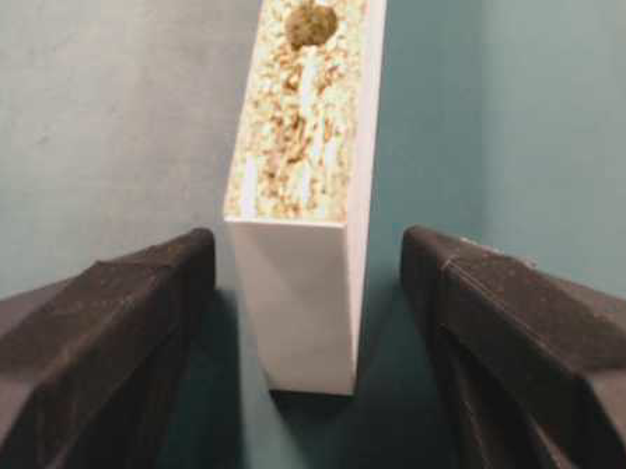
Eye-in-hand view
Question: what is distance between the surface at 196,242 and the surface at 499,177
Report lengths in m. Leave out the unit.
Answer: 0.054

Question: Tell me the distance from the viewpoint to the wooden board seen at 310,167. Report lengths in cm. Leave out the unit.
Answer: 11.3

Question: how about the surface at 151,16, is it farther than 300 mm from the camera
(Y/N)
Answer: N

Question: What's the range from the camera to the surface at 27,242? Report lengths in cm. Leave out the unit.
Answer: 15.4

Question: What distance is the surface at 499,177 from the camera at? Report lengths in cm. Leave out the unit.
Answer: 15.6

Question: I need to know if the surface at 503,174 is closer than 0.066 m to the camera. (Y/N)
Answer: N

